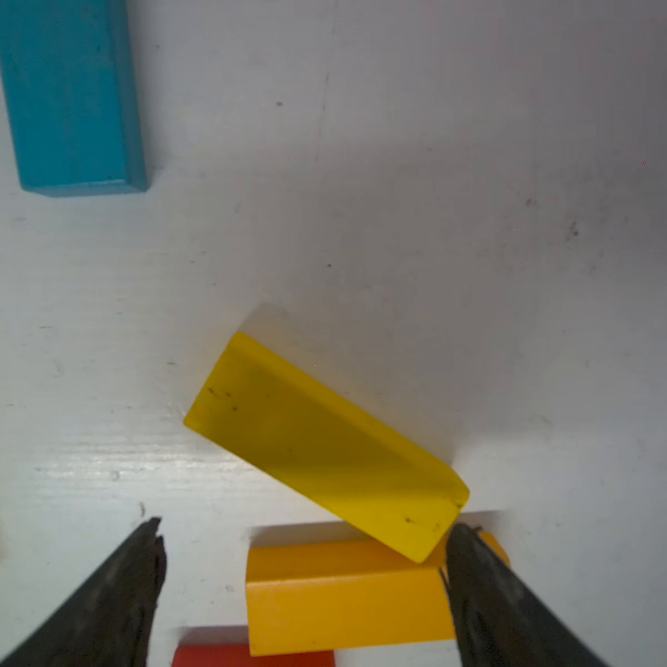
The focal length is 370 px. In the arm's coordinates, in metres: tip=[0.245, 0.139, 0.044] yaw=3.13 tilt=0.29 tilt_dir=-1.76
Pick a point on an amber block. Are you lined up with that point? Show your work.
Amber block: at (342, 596)
Spot straight below the gripper: (289, 495)
Offset right in the picture ≈ 0.017 m
Offset up in the picture ≈ -0.035 m
Picture right, in the arm's axes = (cos(yaw), sin(yaw)) = (cos(3.13), sin(3.13)) = (-1.000, 0.012)
Picture up, in the arm's axes = (-sin(yaw), cos(yaw)) = (-0.012, -1.000)
Move = offset right · picture right + offset up · picture up = 0.017 · (-1.000, 0.012) + (-0.035) · (-0.012, -1.000) = (-0.017, 0.035) m
New position = tip + move = (0.245, 0.139) + (-0.017, 0.035) = (0.228, 0.174) m
Length of the move = √((-0.017)² + 0.035²) = 0.039 m
Lined up (within 0.02 m)? 0.039 ≥ 0.02, so no
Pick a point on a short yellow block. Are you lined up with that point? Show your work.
Short yellow block: at (328, 448)
Spot straight below the gripper: (289, 495)
Offset right in the picture ≈ 0.011 m
Offset up in the picture ≈ 0.015 m
Picture right, in the arm's axes = (cos(yaw), sin(yaw)) = (cos(3.13), sin(3.13)) = (-1.000, 0.012)
Picture up, in the arm's axes = (-sin(yaw), cos(yaw)) = (-0.012, -1.000)
Move = offset right · picture right + offset up · picture up = 0.011 · (-1.000, 0.012) + 0.015 · (-0.012, -1.000) = (-0.011, -0.015) m
New position = tip + move = (0.245, 0.139) + (-0.011, -0.015) = (0.234, 0.124) m
Length of the move = √((-0.011)² + (-0.015)²) = 0.019 m
Lined up (within 0.02 m)? 0.019 < 0.02, so yes
